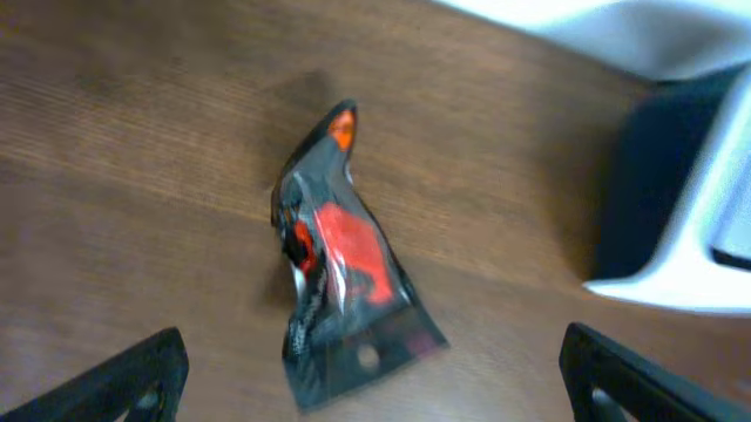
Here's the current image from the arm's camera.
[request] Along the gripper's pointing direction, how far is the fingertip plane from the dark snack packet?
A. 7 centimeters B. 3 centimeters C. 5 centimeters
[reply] A. 7 centimeters
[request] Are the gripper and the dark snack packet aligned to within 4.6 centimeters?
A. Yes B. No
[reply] B. No
